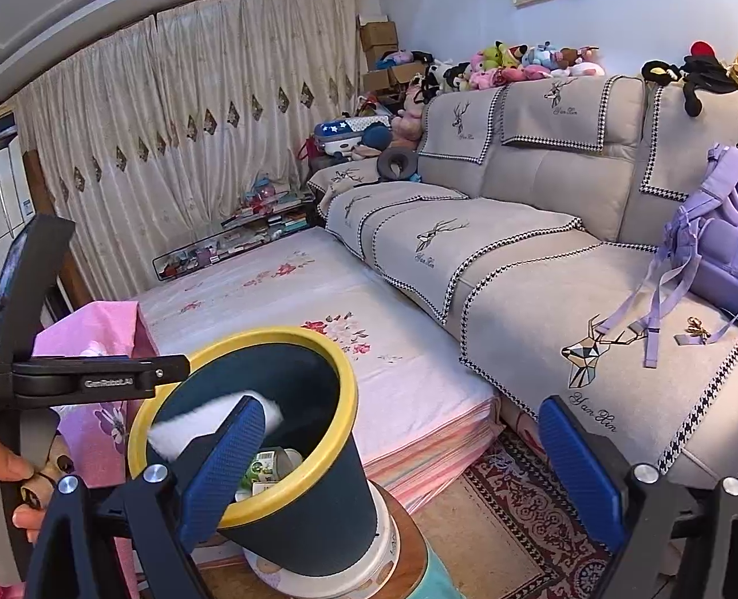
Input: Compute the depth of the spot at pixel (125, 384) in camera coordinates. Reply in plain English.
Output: Roughly 15.6cm.
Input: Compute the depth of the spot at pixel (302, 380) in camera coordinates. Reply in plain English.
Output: Roughly 37.4cm.
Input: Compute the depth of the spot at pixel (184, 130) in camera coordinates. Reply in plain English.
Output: Roughly 222.4cm.
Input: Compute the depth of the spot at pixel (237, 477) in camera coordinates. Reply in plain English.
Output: Roughly 9.0cm.
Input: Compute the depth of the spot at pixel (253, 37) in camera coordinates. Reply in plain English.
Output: Roughly 204.9cm.
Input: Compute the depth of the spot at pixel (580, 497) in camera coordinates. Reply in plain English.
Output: Roughly 6.9cm.
